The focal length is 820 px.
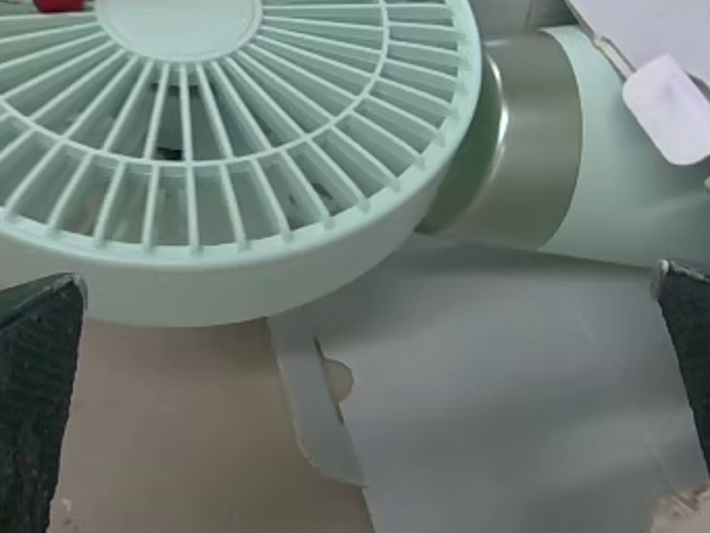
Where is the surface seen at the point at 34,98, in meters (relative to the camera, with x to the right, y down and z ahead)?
(-0.067, -0.035, 0.166)

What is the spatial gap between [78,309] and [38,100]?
3.46 inches

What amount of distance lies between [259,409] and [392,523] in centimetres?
5.0

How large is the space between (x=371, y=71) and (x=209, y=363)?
10.8 centimetres

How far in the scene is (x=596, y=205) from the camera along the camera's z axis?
21.9 cm

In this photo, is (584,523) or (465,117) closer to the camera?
(465,117)

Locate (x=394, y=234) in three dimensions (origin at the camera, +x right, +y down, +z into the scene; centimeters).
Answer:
(0.8, -0.7, 17.4)

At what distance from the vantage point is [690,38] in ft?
0.690

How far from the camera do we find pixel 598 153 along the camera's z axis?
0.212 meters

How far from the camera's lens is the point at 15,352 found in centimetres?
7.7

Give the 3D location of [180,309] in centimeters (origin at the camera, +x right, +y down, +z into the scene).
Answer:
(-3.4, 0.8, 15.9)

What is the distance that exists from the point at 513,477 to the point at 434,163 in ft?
0.332

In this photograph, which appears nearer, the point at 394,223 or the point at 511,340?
the point at 394,223

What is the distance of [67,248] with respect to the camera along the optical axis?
0.146m

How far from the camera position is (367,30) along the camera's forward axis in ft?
0.624

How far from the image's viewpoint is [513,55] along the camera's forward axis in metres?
0.214

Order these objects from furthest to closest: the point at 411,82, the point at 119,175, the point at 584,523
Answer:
the point at 584,523 > the point at 411,82 > the point at 119,175

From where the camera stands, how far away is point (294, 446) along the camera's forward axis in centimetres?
23.4

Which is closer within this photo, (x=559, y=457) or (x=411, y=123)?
(x=411, y=123)

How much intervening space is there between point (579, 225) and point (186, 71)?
113 millimetres

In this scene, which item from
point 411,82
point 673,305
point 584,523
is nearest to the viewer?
point 673,305

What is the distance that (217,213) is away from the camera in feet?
0.521
